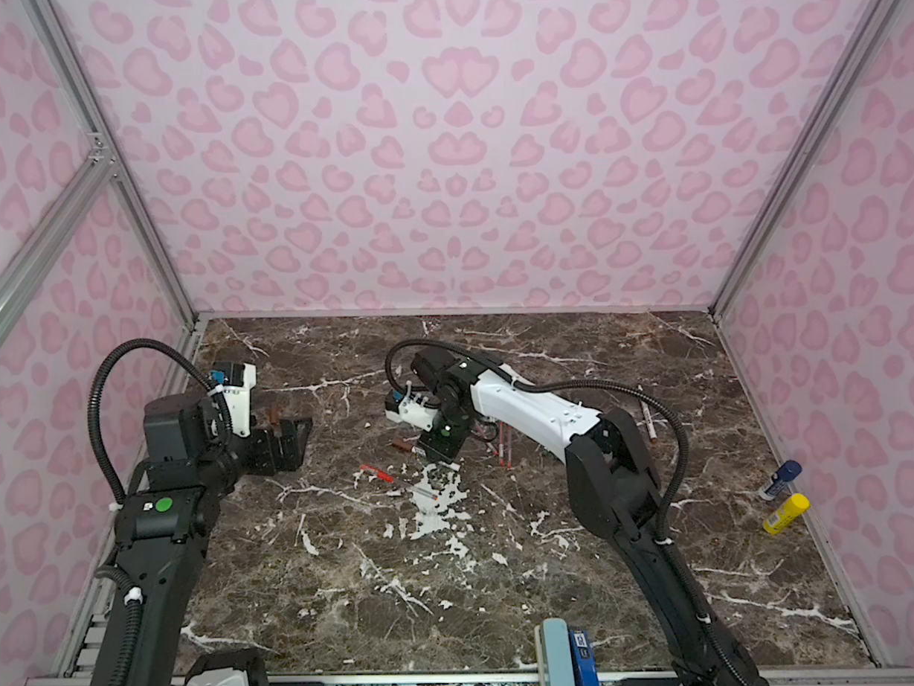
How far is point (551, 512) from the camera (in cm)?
93.4
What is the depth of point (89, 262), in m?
0.943
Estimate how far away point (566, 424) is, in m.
0.647
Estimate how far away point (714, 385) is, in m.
1.101
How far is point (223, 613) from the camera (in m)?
0.837
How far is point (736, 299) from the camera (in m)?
1.212
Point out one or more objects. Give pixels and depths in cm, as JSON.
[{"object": "red pen lying alone", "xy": [366, 467], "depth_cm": 98.5}]
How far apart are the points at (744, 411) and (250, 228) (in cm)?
102.2
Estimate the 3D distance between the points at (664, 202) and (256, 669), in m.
1.024
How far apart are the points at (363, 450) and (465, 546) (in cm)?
25.2
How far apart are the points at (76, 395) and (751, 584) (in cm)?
110.8
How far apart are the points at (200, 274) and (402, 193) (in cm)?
48.0
